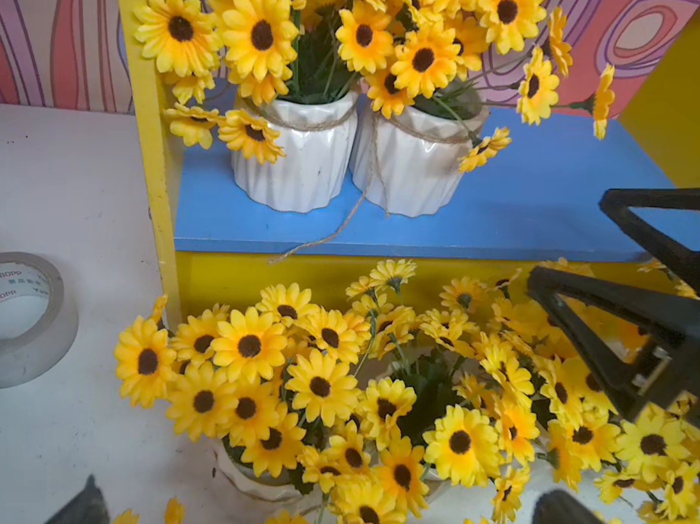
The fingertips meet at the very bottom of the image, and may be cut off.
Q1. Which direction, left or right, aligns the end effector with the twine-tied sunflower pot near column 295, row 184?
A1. Pretty sure it's left.

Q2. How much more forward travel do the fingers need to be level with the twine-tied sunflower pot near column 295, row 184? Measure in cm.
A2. Approx. 23.2cm.

